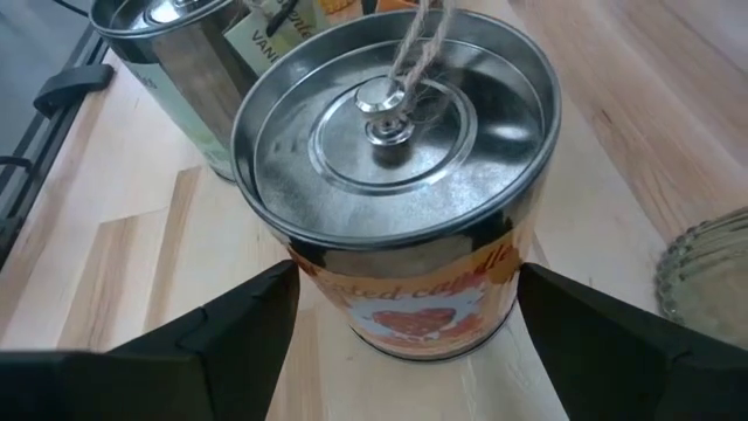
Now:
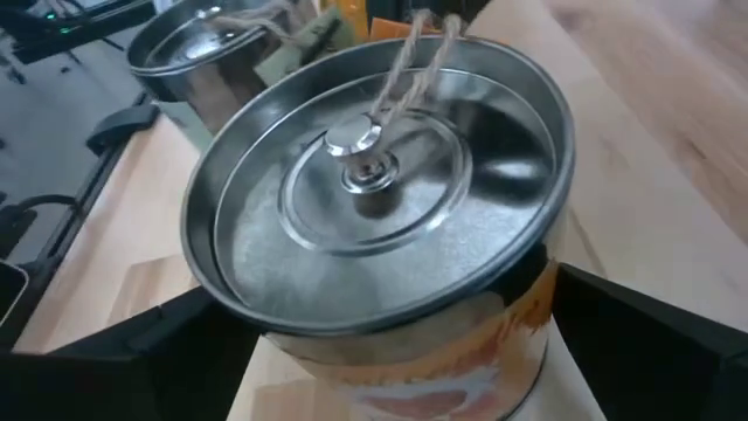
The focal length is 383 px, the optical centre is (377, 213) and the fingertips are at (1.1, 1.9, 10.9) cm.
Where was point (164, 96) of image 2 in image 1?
[134, 57]
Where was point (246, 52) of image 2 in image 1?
[216, 17]
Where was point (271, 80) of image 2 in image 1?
[240, 45]
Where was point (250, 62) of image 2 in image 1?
[220, 28]
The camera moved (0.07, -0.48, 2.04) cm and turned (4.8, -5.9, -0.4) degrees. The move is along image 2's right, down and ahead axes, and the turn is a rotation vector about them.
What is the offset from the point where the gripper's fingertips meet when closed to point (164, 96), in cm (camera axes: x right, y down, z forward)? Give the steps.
Match in image 1: (134, 57)
Lens distortion: small
Without the rotation = (134, 57) rotated by (-4.8, 5.9, 0.4) degrees = (193, 99)
Shift in x = 193 - 164 = 29 px
Pixels from centre = 193 - 377 = -184 px
Depth = (focal length · move right - pixels from centre · move ahead) / shift = (383 · 0.07 - (-184) · 2.04) / 29 = (26.81 - (-375.36)) / 29 = 402.17 / 29 = 13.9 cm
Right of the camera = (x - centre x) · depth / focal length = (164 - 377) · 13.9 / 383 = -7.7 cm
Down from the camera = (y - centre y) · depth / focal length = (96 - 213) · 13.9 / 383 = -4.2 cm
Offset = (right, down, depth) - fingertips = (-7.7, -4.2, 13.9) - (1.1, 1.9, 10.9) = (-8.8, -6.1, 3.0) cm
Would the fingertips close on that exact spot? no
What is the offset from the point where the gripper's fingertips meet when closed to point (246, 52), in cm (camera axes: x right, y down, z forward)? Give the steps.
Match in image 1: (216, 17)
Lens distortion: small
Without the rotation = (216, 17) rotated by (-4.8, 5.9, 0.4) degrees = (267, 61)
Shift in x = 267 - 246 = 21 px
Pixels from centre = 267 - 377 = -110 px
Depth = (focal length · move right - pixels from centre · move ahead) / shift = (383 · 0.07 - (-110) · 2.04) / 21 = (26.81 - (-224.4)) / 21 = 251.21 / 21 = 12.0 cm
Right of the camera = (x - centre x) · depth / focal length = (246 - 377) · 12.0 / 383 = -4.1 cm
Down from the camera = (y - centre y) · depth / focal length = (52 - 213) · 12.0 / 383 = -5.0 cm
Offset = (right, down, depth) - fingertips = (-4.1, -5.0, 12.0) - (1.1, 1.9, 10.9) = (-5.2, -6.9, 1.1) cm
Would the fingertips close on that exact spot? no
